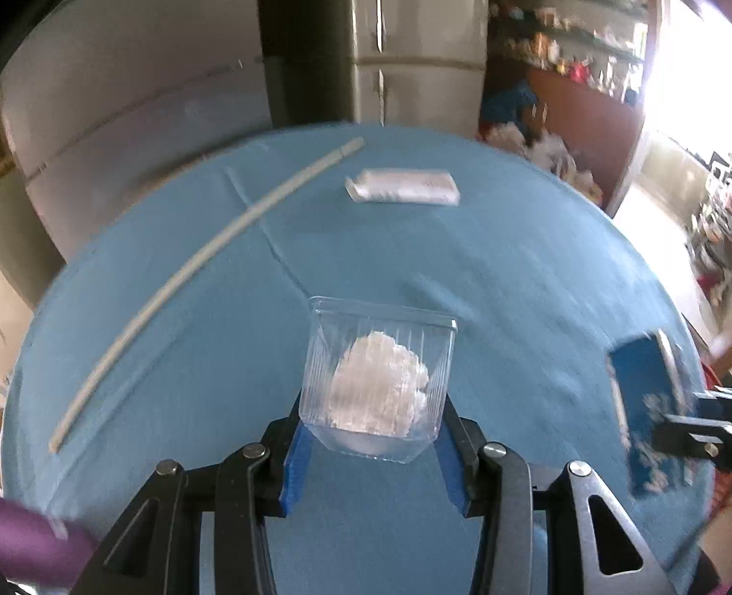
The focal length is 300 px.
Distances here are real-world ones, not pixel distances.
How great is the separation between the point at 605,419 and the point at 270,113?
2.359ft

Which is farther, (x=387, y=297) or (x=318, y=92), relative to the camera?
(x=318, y=92)

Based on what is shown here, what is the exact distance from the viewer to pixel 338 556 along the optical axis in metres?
0.105

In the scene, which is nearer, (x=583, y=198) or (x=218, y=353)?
(x=218, y=353)

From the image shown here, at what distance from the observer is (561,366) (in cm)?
17.1

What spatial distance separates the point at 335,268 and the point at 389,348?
151mm

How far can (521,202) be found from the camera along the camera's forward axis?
0.311 meters

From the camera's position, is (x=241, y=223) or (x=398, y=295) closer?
(x=398, y=295)

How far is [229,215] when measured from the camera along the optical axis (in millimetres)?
300

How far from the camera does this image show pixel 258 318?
0.670 feet

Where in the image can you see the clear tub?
(378, 378)

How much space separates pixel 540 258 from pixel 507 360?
0.413ft

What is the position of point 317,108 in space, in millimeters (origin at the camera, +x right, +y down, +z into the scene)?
(-157, -621, 829)

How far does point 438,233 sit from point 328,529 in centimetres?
24.6

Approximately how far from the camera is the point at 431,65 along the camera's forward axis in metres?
0.644

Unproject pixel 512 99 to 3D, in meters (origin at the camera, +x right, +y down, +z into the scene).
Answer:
(0.687, -0.964, 1.068)

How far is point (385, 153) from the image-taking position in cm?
39.7

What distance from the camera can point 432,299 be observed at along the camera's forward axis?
21.2 cm
